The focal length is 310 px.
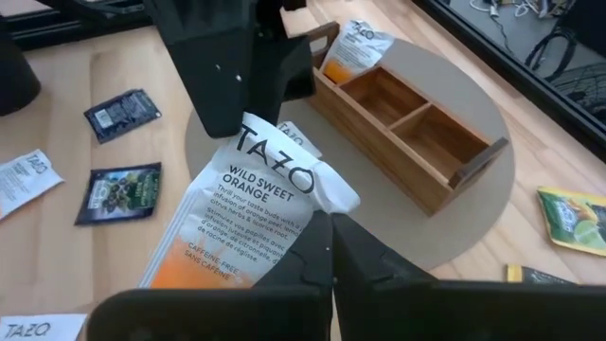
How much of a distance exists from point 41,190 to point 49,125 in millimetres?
102

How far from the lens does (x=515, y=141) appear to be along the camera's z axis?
352 mm

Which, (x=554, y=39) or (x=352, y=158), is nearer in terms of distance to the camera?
(x=352, y=158)

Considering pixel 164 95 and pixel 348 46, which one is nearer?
pixel 348 46

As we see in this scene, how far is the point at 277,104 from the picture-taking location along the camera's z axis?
0.466 ft

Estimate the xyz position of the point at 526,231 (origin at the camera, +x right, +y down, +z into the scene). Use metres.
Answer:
(0.215, 0.056, 0.289)

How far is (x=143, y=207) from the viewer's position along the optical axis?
11.88 inches

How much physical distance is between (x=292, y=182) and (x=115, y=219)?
0.261m

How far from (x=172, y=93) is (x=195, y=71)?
0.329m

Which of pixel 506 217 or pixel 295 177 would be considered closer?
pixel 295 177

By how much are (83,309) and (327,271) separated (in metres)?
0.280

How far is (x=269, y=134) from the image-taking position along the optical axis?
0.113 meters

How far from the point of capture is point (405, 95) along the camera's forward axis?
1.121 feet

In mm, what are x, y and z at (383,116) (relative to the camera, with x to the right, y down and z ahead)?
(98, -66, 364)

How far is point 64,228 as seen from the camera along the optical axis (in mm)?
293

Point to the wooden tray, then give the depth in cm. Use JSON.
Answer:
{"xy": [409, 128], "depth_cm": 32.4}

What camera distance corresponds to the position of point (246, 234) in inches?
4.42

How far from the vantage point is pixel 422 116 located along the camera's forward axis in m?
0.321
